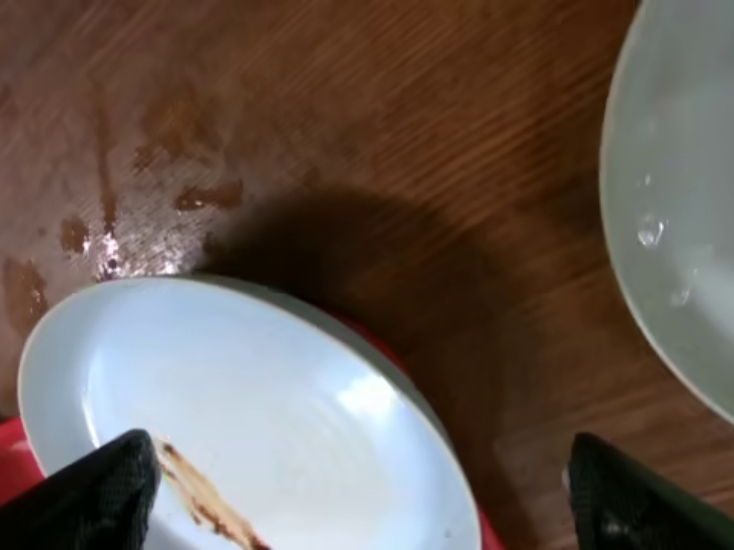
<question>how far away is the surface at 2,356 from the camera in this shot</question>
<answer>Approximately 247 mm.</answer>
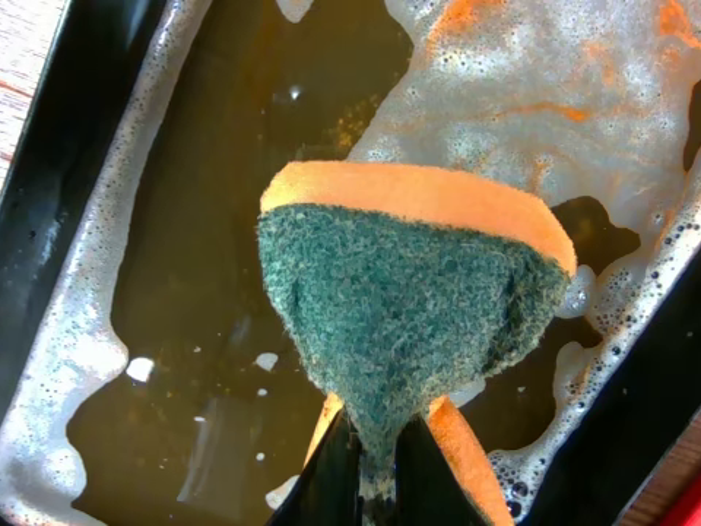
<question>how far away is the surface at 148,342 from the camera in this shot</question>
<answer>Approximately 151 mm.</answer>
